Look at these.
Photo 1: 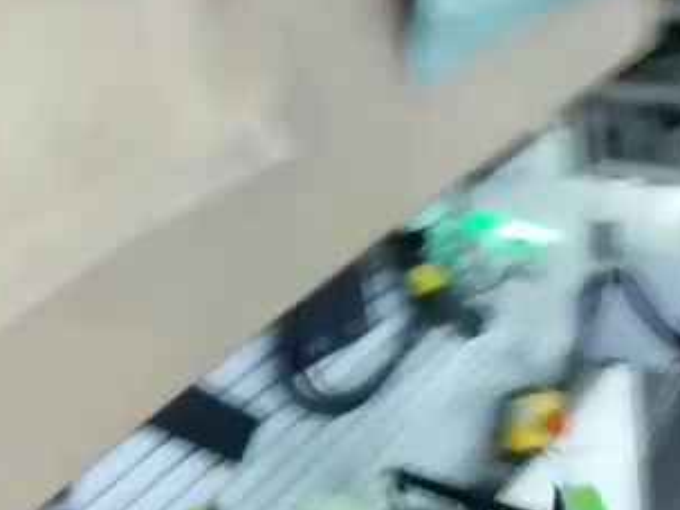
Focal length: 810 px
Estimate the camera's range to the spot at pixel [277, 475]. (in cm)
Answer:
84.5 cm, roughly.
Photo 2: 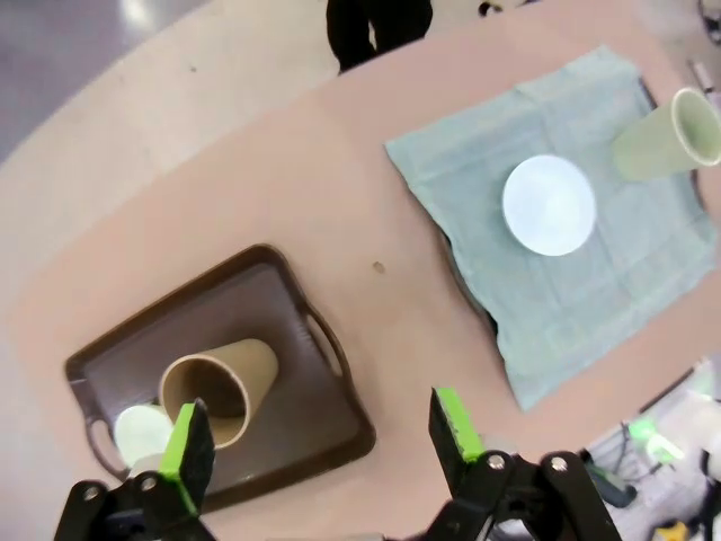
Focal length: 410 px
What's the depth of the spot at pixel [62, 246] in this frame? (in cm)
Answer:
I'd estimate 146.8 cm.
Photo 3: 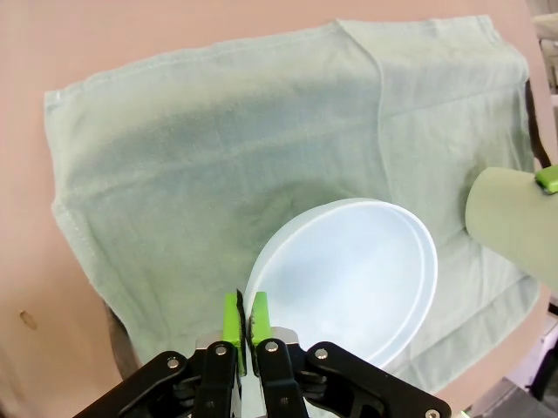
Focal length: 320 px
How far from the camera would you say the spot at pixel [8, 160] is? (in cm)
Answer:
Around 14.9 cm.
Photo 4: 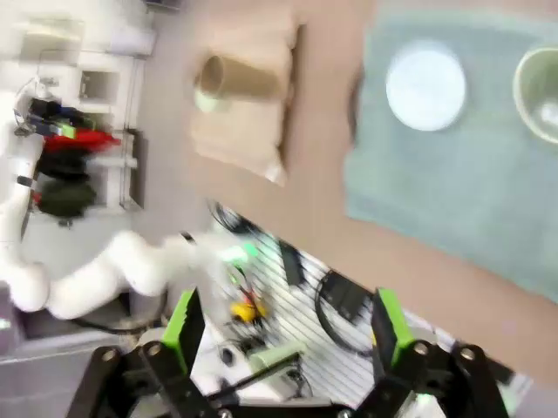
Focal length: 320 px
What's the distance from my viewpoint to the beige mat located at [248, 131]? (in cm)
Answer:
72.1 cm, roughly.
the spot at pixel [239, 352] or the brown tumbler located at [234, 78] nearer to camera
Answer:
The nearer one is the brown tumbler located at [234, 78].
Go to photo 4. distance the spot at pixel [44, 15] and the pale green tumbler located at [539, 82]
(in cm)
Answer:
The distance is about 440.4 cm.
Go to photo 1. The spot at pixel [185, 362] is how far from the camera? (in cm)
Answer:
Roughly 56.8 cm from the viewpoint.
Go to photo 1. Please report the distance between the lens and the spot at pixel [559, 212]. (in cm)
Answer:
Around 100.5 cm.
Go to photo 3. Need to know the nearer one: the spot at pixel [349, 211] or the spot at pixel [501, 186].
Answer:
The spot at pixel [349, 211], it seems.
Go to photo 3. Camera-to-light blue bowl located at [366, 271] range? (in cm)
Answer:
18.0 cm, roughly.
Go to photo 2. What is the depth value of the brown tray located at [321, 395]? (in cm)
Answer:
I'd say 49.2 cm.
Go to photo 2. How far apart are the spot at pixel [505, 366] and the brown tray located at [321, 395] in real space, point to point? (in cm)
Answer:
Roughly 23.2 cm.
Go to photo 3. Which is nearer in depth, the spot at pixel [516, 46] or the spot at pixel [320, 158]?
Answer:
The spot at pixel [320, 158] is nearer the lens.
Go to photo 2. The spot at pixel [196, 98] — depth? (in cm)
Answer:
Approximately 141.2 cm.
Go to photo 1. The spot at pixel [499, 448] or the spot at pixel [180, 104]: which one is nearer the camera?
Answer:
Pretty sure it's the spot at pixel [180, 104].
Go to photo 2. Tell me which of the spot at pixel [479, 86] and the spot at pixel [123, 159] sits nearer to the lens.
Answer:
The spot at pixel [479, 86] is closest.
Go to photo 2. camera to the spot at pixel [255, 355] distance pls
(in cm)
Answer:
Approximately 41.7 cm.
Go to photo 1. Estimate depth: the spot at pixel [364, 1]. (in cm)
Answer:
About 63.6 cm from the camera.
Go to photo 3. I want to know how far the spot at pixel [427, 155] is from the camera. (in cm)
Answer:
It's about 21.5 cm away.
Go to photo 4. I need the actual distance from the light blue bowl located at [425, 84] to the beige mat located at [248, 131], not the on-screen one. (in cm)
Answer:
Around 44.7 cm, point to point.
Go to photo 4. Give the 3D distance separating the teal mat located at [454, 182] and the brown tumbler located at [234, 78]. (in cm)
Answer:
Just about 43.8 cm.
